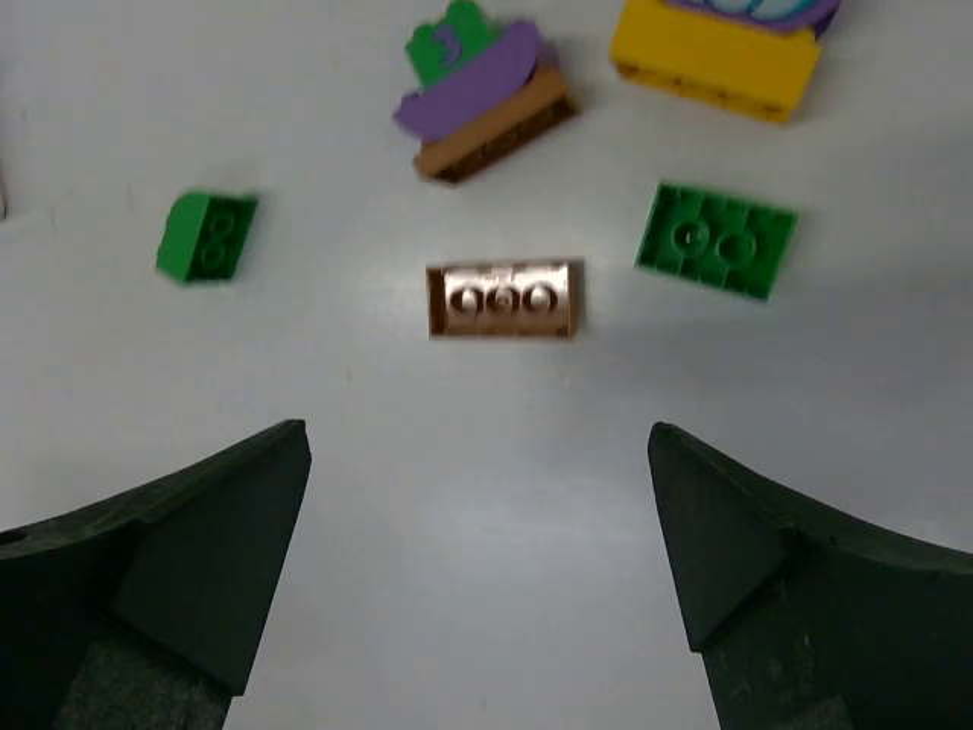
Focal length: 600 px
### The yellow lego located at (x=727, y=64) would fall on which page of a book spread, left or right, if the image is printed as-is?
1) right
2) left
1

### Scanning the picture left to right like English text, which would you reach first, the yellow lego located at (x=727, y=64) or the brown lego located at (x=541, y=105)?
1) the yellow lego
2) the brown lego
2

### To push the green brick located at (x=721, y=242) toward the brown lego located at (x=541, y=105), which side of the green brick located at (x=721, y=242) does my hand go on, left or right, from the camera's view?
1) left
2) right
2

### Reading the photo as a north-up map, which of the green brick located at (x=721, y=242) or the yellow lego located at (x=727, y=64) would you reach first when walking in from its southern edge?
1) the green brick
2) the yellow lego
1

